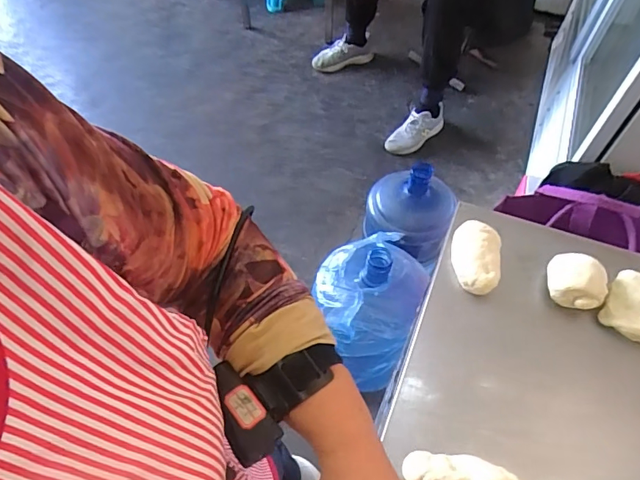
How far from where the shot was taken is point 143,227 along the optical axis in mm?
264

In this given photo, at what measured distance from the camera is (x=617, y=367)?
1.768 feet

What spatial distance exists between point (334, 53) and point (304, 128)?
416mm

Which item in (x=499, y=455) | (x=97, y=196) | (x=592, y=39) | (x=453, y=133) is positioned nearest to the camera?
(x=97, y=196)

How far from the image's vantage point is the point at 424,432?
47.9 centimetres

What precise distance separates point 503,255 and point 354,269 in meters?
0.494

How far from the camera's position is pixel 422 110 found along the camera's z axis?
6.019 ft

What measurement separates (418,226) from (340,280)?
279mm

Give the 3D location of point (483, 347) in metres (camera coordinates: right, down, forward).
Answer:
(0.190, 0.127, 0.543)

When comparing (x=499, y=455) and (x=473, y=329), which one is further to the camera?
(x=473, y=329)

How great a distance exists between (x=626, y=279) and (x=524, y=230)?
0.127 meters

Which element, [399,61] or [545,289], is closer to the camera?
[545,289]

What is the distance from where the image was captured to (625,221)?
80.8cm

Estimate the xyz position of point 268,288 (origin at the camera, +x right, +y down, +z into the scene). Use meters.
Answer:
(-0.038, 0.037, 0.340)

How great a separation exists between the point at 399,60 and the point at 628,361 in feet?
5.961

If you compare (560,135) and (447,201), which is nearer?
(447,201)

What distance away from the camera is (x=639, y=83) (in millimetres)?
971

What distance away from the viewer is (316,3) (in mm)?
2223

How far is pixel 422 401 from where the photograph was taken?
50.3cm

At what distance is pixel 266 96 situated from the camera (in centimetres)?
195.4

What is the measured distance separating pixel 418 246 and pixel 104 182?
41.26 inches

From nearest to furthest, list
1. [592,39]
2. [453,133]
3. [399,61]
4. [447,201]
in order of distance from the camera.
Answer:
[447,201] < [592,39] < [453,133] < [399,61]

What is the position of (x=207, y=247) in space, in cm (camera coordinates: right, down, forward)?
(-8.2, 0.6, 33.0)
